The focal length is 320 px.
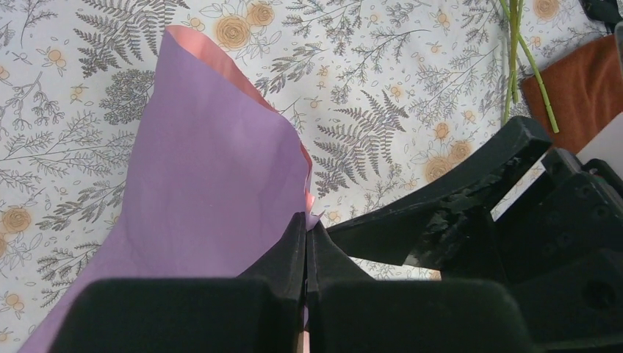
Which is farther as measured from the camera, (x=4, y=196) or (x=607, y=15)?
(x=607, y=15)

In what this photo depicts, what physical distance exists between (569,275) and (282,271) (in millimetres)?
85

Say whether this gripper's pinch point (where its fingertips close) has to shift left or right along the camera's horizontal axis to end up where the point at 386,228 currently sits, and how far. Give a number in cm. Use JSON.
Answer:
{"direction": "right", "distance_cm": 4.1}

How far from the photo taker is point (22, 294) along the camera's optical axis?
0.34 m

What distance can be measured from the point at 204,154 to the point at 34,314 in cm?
30.2

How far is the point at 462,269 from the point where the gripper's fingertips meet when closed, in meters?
0.09

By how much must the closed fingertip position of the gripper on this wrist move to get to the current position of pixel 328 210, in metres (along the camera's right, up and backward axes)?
(0.022, -0.020, -0.247)

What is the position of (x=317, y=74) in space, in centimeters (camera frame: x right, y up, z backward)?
(0.5, 12.9, -38.7)

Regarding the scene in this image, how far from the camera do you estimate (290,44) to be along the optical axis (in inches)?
15.00

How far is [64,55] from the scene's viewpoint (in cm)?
34.3

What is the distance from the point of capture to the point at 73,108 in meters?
0.35

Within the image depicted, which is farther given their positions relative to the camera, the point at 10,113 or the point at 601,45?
the point at 601,45

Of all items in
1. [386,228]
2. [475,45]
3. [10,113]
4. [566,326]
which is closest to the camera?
[566,326]

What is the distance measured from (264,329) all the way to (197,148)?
22.7cm

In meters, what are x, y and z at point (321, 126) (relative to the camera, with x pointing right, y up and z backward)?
(0.010, 0.066, -0.391)

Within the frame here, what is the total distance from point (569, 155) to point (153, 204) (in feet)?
1.03

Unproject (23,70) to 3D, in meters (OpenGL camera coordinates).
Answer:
(-0.312, 0.118, -0.338)

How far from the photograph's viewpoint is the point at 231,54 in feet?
1.22

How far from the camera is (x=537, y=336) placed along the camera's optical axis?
0.09 metres

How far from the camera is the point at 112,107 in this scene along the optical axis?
0.35 m

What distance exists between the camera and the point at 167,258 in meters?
0.31

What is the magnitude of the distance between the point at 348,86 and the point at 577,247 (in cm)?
32.1

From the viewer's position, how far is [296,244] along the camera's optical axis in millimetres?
103

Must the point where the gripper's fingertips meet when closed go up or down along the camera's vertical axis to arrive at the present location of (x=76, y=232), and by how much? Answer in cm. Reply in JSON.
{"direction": "down", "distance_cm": 4.1}

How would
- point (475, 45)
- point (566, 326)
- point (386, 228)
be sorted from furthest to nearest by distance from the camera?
1. point (475, 45)
2. point (386, 228)
3. point (566, 326)

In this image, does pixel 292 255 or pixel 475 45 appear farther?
pixel 475 45

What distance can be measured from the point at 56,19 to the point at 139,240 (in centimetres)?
25.8
